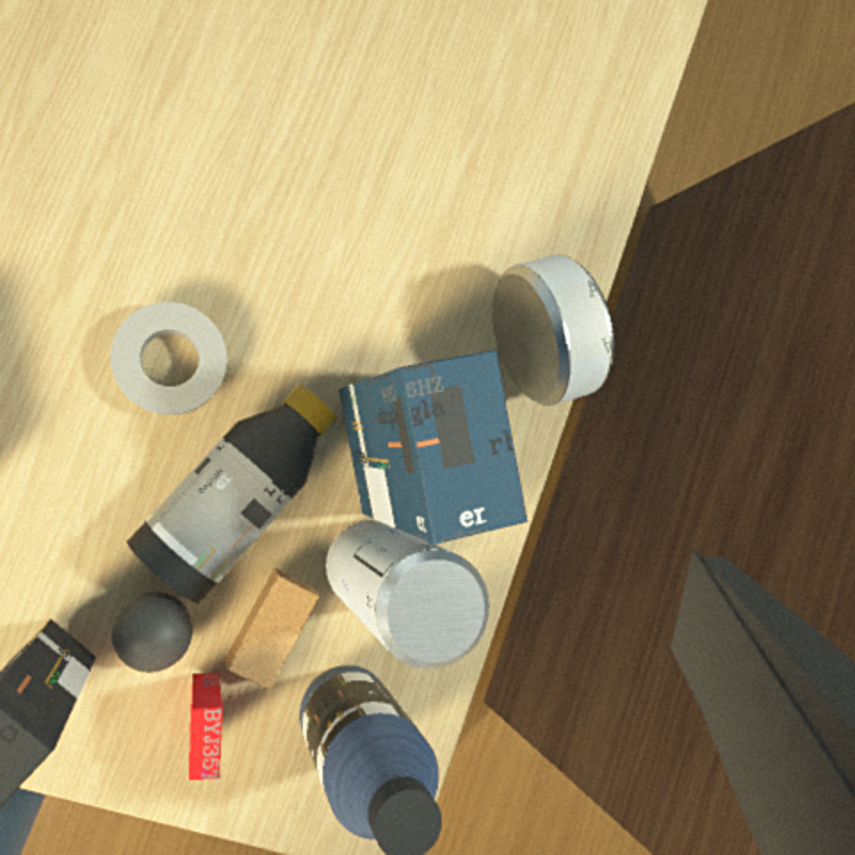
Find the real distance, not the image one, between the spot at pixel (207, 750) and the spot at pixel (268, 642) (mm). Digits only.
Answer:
64
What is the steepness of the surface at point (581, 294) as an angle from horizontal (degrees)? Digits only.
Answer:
19
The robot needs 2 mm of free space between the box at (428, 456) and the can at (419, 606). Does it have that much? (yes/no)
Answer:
yes
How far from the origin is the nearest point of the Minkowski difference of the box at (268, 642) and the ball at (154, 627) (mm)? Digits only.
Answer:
24
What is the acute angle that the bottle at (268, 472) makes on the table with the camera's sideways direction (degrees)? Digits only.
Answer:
48
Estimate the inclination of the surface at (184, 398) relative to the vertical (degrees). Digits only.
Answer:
90
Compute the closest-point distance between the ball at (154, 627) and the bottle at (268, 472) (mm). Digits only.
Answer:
7
